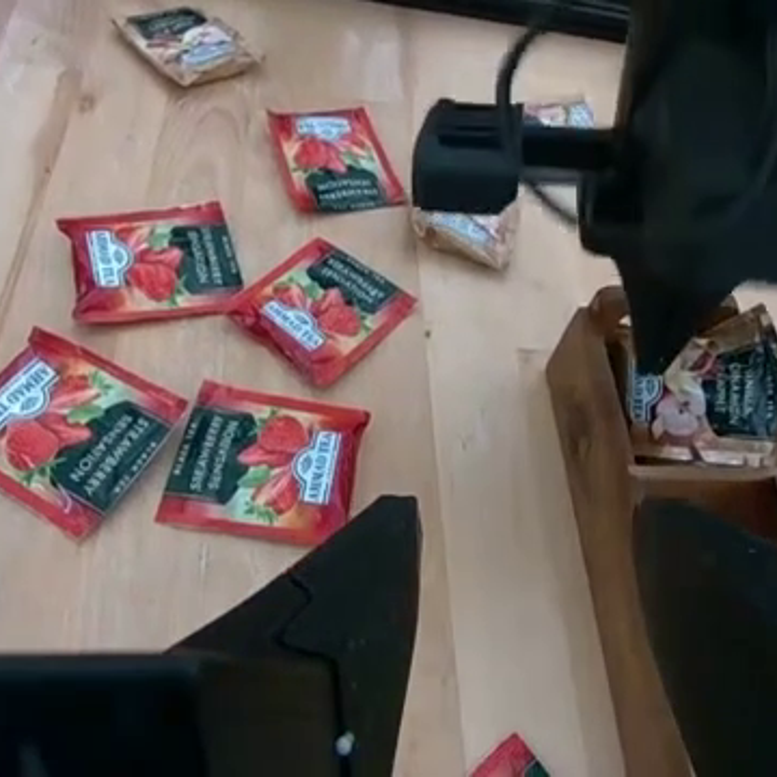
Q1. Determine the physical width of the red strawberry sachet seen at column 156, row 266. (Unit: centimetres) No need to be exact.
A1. 7

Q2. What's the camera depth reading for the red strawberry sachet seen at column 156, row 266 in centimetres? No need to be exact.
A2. 32

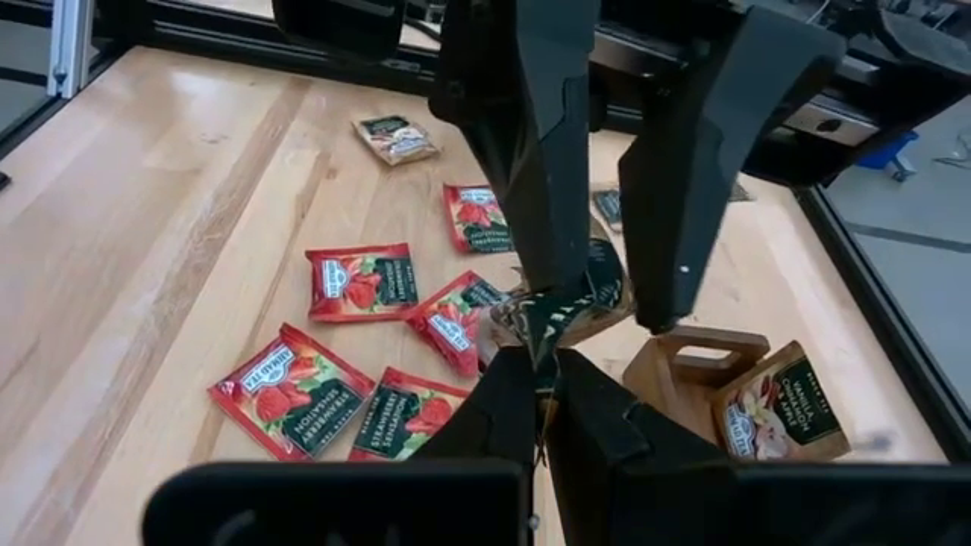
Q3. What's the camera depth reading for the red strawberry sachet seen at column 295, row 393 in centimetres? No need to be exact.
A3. 29

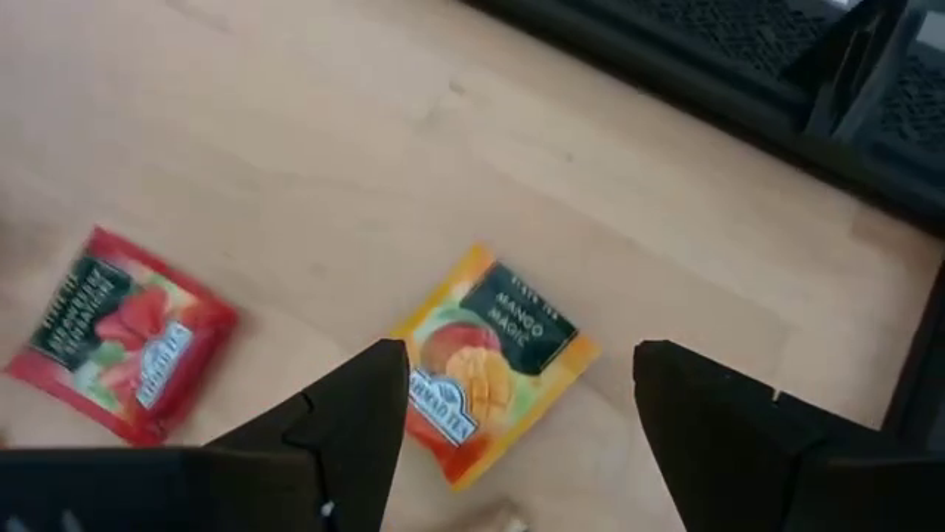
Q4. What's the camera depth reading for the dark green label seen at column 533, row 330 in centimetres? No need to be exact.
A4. 19

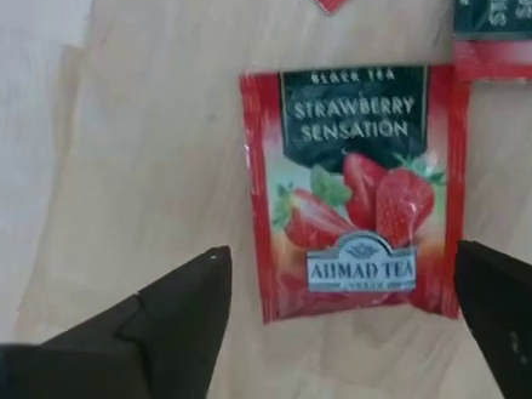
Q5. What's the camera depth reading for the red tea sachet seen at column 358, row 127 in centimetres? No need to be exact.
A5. 11

